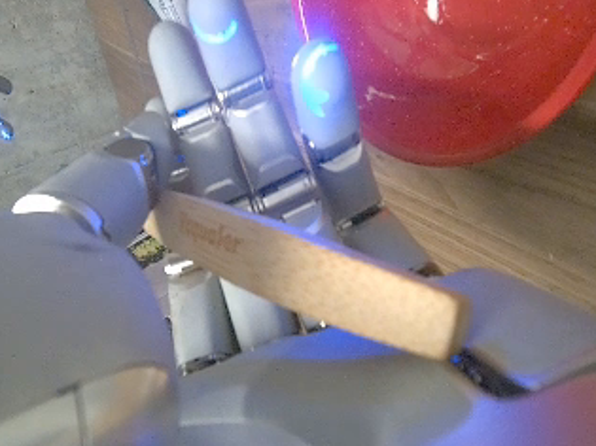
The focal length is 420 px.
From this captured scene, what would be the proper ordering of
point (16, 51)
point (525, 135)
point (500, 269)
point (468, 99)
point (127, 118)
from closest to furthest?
point (525, 135) → point (468, 99) → point (500, 269) → point (16, 51) → point (127, 118)

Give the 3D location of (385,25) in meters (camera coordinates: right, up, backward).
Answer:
(0.048, 0.103, -0.251)

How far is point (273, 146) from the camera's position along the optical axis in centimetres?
12.5

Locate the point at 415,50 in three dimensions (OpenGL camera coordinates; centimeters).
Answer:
(6.3, 8.7, -24.5)

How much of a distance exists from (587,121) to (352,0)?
0.429 feet

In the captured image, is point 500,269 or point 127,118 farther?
point 127,118

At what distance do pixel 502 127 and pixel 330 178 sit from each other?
0.095m

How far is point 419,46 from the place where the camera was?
24.4cm

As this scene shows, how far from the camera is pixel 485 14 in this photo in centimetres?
22.0

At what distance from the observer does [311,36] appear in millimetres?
243

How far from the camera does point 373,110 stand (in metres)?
0.237

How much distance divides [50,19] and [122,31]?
198 millimetres

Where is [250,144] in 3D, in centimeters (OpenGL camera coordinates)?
(-1.4, 2.1, -12.5)

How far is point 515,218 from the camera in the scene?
0.250 meters

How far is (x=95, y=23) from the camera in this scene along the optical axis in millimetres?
811

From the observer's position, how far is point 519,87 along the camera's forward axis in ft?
0.646

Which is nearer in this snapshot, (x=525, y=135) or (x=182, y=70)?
(x=182, y=70)

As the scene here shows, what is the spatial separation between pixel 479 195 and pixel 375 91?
3.38 inches

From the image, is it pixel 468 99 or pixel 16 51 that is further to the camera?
pixel 16 51

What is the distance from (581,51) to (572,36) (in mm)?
35

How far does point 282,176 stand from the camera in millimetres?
125

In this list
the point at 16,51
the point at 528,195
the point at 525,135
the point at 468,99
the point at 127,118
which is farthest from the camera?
the point at 127,118

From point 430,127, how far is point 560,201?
0.247 ft
